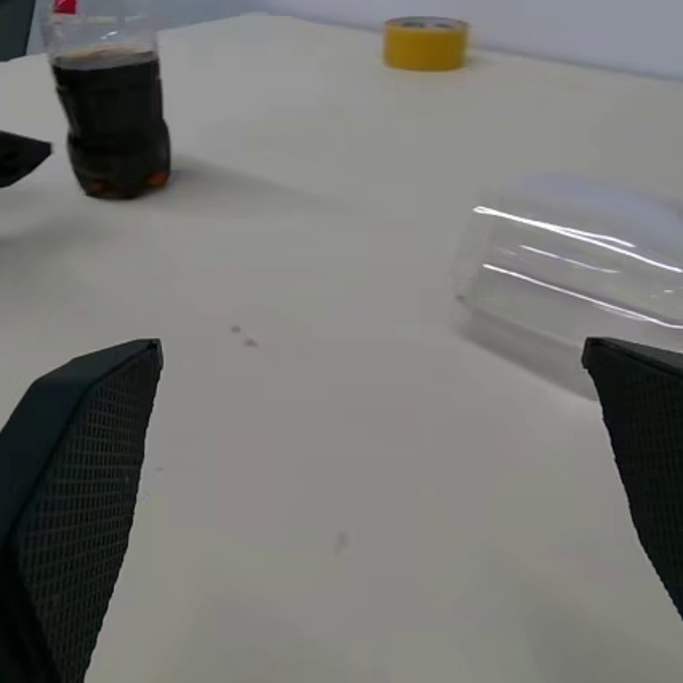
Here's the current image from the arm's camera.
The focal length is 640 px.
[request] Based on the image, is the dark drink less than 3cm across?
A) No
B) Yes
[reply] A
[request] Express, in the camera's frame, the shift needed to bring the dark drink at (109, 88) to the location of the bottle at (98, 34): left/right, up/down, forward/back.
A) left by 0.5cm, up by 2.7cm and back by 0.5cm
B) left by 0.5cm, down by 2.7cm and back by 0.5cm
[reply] A
